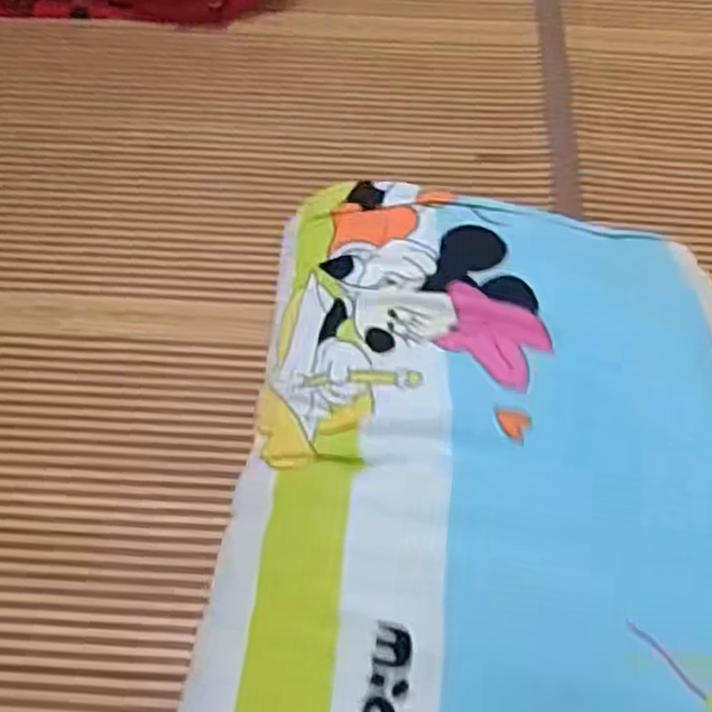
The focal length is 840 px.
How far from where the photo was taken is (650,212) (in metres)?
0.922

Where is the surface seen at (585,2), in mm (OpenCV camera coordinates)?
(256, -394, 883)

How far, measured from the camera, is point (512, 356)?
504 millimetres

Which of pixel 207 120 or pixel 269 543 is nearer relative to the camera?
pixel 269 543

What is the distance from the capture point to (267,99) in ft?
2.902

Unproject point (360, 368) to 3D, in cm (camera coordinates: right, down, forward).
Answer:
(0.3, 0.4, 50.4)

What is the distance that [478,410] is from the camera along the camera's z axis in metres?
0.481

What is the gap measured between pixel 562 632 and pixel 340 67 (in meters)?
0.648

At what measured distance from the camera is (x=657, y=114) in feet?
2.938

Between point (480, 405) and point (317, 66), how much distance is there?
539 mm

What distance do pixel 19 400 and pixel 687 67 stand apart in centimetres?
77.9

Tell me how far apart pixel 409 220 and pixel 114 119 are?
0.442 m

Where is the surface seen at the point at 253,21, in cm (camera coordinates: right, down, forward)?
(-10.8, -35.4, 85.4)

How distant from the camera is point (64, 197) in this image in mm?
858

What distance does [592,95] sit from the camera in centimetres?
88.6

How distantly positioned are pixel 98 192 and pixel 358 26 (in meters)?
0.329

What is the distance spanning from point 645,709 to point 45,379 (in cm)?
61.0

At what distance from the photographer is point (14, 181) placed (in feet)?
2.778

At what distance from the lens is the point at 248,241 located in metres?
0.905
